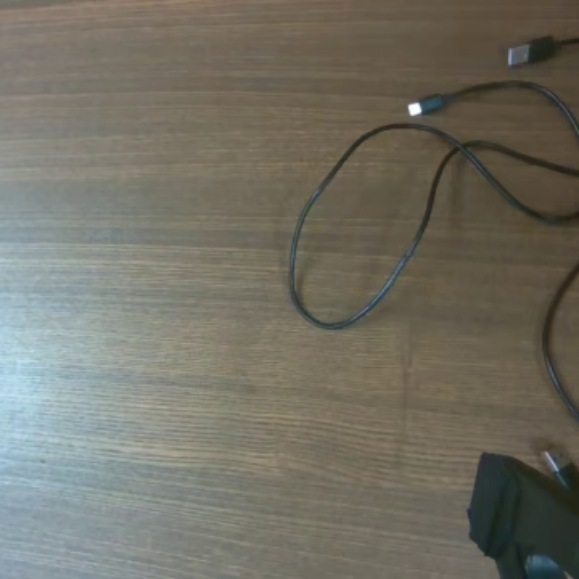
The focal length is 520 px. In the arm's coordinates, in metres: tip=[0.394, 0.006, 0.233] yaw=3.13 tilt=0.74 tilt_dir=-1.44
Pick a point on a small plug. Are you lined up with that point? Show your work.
Small plug: pixel (537, 49)
Going straight down, the gripper lands at: (285, 459)
Gap right in the image ~ 0.190 m
Gap up in the image ~ 0.286 m
Image right, in the arm's axes = (cos(yaw), sin(yaw)) = (cos(3.13), sin(3.13)) = (-1.000, 0.012)
Image up, in the arm's axes = (-sin(yaw), cos(yaw)) = (-0.012, -1.000)
Move = gap right * image right + gap up * image up = 0.190 * (-1.000, 0.012) + 0.286 * (-0.012, -1.000) = (-0.193, -0.284) m
Goal = tip + move = (0.394, 0.006) + (-0.193, -0.284) = (0.201, -0.278) m
Length of the move = sqrt((-0.193)**2 + (-0.284)**2) = 0.343 m
Lined up (within 0.02 m)? 0.343 >= 0.02, so no
